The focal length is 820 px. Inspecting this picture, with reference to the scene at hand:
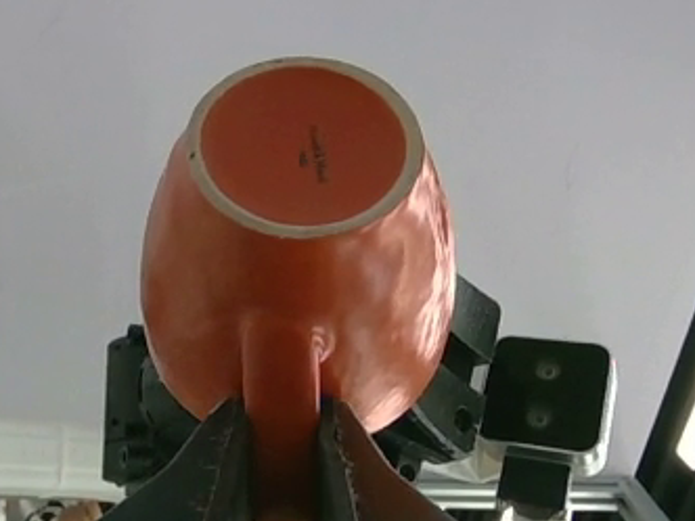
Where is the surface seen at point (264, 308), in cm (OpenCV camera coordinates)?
(-1.3, 0.8, 12.9)

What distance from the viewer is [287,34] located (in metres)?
0.752

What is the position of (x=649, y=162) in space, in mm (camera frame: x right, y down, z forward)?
(307, -99, 869)

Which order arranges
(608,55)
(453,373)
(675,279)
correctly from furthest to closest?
(675,279)
(608,55)
(453,373)

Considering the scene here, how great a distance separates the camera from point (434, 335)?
0.158 meters

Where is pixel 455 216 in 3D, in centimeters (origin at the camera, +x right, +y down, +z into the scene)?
(10.9, -4.4, 85.7)

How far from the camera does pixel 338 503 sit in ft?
0.316

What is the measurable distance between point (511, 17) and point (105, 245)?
17.48 inches

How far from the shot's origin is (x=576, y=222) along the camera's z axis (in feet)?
2.899

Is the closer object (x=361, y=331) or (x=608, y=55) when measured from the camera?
(x=361, y=331)

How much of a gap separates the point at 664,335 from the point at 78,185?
0.671m

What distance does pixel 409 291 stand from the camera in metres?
0.141

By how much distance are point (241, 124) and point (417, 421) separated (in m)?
0.132

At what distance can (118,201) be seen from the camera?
0.786 m

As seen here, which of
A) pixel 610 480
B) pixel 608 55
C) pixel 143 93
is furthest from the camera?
pixel 610 480

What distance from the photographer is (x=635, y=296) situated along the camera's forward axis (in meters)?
0.936

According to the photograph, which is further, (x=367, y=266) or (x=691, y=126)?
(x=691, y=126)

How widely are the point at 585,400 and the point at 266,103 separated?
0.190 metres

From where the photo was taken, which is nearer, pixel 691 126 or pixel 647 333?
pixel 691 126

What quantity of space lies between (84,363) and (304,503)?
0.779 metres

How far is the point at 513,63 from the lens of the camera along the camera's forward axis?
80.0 centimetres

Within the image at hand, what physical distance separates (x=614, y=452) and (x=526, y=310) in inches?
10.09

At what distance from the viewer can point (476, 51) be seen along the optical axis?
0.789 meters
